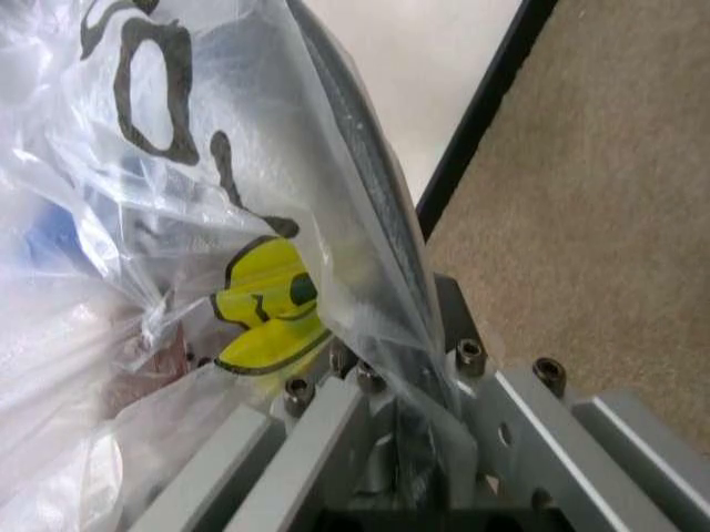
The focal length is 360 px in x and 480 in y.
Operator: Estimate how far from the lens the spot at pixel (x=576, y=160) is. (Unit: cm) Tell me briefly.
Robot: 44.3 centimeters.
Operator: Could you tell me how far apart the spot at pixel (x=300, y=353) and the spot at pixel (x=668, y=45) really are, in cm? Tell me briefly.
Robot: Straight line: 49.3 centimeters.
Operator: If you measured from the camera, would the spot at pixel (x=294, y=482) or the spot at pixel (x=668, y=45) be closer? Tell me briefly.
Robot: That's the spot at pixel (x=294, y=482).
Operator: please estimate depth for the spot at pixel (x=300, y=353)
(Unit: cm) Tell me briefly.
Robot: That's 12.5 centimeters.
